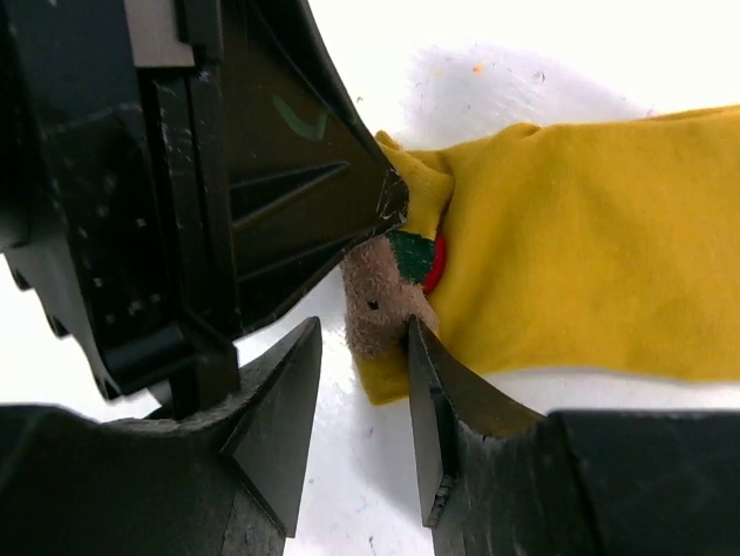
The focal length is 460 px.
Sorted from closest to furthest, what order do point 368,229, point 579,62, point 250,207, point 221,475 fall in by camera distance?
1. point 221,475
2. point 250,207
3. point 368,229
4. point 579,62

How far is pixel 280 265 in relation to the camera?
0.105 meters

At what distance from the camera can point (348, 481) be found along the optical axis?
16.7 cm

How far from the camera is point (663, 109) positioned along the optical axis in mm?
144

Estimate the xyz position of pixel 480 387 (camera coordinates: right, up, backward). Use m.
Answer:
(0.022, -0.022, -0.090)

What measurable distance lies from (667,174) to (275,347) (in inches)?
4.91

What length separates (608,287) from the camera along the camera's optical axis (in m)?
0.138

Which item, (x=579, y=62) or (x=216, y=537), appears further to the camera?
(x=579, y=62)

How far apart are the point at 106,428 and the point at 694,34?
0.185 meters

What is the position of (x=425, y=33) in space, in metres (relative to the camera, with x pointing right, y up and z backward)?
(0.020, 0.088, -0.164)

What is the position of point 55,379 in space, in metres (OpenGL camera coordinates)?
(-0.138, -0.044, -0.203)

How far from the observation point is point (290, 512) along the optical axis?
0.107 m

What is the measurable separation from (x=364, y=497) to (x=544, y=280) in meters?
0.099

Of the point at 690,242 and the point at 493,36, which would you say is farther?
the point at 493,36

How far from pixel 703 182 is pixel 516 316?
68 mm

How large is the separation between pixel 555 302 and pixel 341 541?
0.114 meters

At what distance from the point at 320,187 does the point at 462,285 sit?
6.1cm

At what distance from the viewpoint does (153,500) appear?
0.051 meters

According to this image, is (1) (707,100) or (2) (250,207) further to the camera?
(1) (707,100)

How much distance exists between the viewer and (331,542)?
168mm

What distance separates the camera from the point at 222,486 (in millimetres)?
64

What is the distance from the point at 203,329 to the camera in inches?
2.63

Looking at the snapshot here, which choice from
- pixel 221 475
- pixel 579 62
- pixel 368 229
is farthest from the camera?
pixel 579 62
